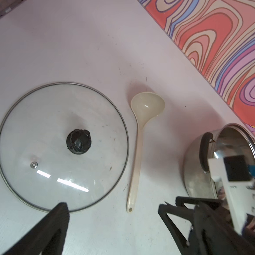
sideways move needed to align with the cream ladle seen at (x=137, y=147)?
Right by 1.3 centimeters
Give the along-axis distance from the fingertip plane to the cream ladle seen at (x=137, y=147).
25.3 centimeters
